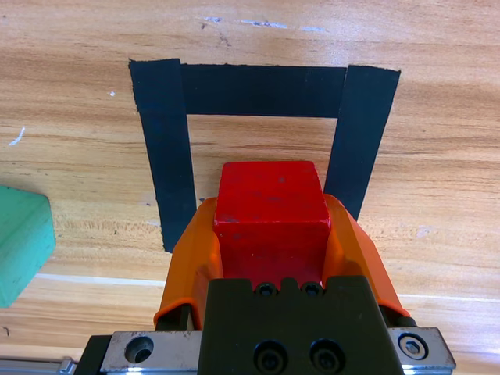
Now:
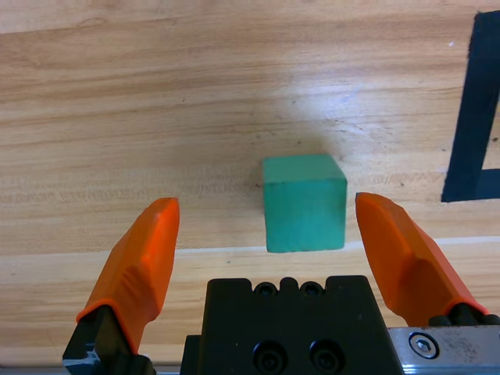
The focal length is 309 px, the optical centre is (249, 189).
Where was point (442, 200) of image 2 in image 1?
[165, 250]
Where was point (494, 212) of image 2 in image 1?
hidden
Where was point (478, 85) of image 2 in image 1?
[162, 143]
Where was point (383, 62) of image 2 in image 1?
[40, 106]
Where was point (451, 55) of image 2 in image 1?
[117, 107]
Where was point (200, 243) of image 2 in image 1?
out of view
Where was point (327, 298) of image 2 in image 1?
on the gripper
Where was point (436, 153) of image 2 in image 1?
[141, 206]
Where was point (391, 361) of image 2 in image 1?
on the gripper
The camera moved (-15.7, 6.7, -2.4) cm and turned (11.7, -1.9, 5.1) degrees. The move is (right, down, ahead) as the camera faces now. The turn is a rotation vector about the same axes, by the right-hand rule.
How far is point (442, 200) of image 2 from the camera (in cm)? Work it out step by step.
Same point in image 1: (165, 250)
Lens distortion: small
With the camera's turn undone = (165, 250) rotated by (-11.7, 1.9, -5.1) degrees = (180, 326)
Parallax in x = 180 − 442 = -262 px
Pixels from centre = 180 − 249 = -69 px
Depth = (focal length × move right − pixels from centre × move ahead) / parallax = (309 × (-15.7) − (-69) × (-2.4)) / (-262) = (-4851.3 − 165.6) / (-262) = -5016.9 / (-262) = 19.1 cm
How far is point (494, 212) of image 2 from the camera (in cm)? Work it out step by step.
Same point in image 1: hidden, so can't triangulate
Estimated depth ≈ 19.2 cm
